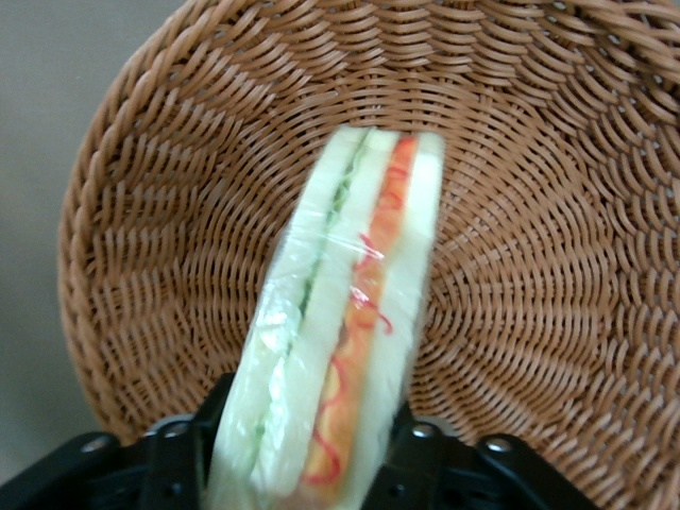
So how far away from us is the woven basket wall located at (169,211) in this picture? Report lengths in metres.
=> 0.20 m
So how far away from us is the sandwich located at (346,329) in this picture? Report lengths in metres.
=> 0.13 m
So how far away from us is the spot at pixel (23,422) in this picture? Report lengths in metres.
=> 0.26 m
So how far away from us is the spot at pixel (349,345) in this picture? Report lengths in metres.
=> 0.13 m
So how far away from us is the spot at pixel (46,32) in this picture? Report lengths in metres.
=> 0.21 m
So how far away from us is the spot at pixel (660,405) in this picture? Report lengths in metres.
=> 0.18 m
